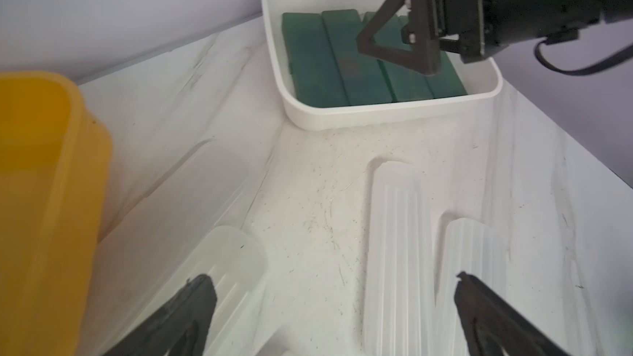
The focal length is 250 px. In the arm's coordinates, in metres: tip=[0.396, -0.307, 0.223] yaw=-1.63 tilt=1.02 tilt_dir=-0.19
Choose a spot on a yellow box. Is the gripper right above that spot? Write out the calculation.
Yellow box: at (52, 141)
Where the gripper would land: (303, 299)
Gap right in the picture ≈ -0.291 m
Gap up in the picture ≈ 0.143 m
Picture right, in the arm's axes = (cos(yaw), sin(yaw)) = (cos(-1.63), sin(-1.63)) = (-0.059, -0.998)
Picture up, in the arm's axes = (-sin(yaw), cos(yaw)) = (0.998, -0.059)
Move = gap right × picture right + gap up × picture up = -0.291 × (-0.059, -0.998) + 0.143 × (0.998, -0.059) = (0.160, 0.282) m
New position = tip + move = (0.396, -0.307) + (0.160, 0.282) = (0.556, -0.025) m
Length of the move = √(0.160² + 0.282²) = 0.324 m
Lined up (within 0.02 m)? 0.324 ≥ 0.02, so no
